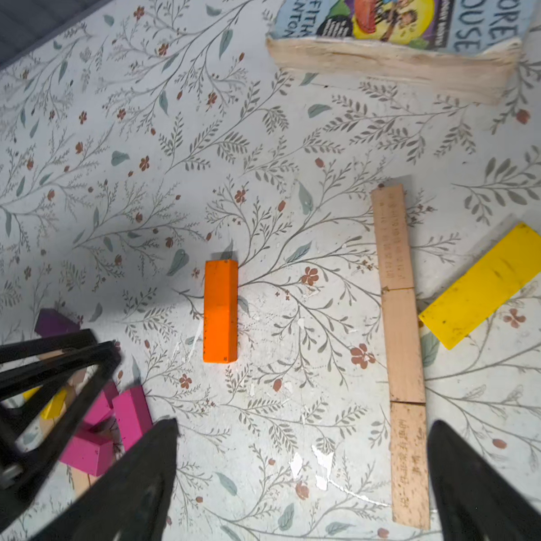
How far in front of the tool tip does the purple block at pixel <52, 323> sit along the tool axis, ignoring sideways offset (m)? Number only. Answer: 0.236
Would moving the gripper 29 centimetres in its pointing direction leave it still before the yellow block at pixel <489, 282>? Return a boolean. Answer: false
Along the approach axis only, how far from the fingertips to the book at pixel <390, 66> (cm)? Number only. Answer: 21.0
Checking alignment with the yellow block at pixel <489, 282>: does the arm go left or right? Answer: right
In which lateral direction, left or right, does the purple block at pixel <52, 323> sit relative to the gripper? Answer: left
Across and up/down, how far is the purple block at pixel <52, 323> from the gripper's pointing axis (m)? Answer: left by 0.308, down by 0.136
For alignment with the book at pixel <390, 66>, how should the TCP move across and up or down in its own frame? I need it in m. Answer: right by 0.064, up by 0.111
